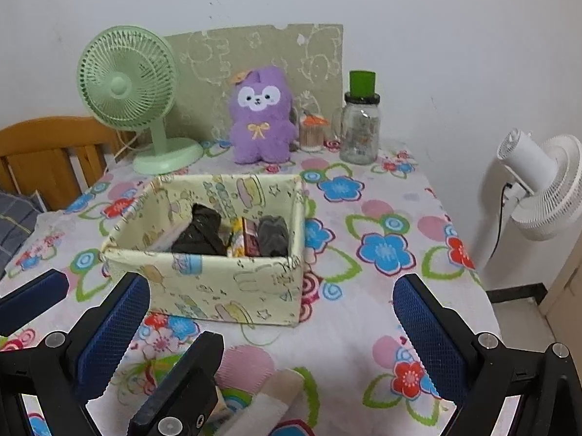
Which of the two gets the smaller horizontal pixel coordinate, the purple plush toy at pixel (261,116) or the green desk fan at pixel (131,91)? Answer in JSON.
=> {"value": "the green desk fan"}
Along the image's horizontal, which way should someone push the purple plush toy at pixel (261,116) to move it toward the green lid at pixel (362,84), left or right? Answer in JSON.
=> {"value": "right"}
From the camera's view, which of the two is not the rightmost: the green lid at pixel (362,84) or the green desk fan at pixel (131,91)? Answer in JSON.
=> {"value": "the green desk fan"}
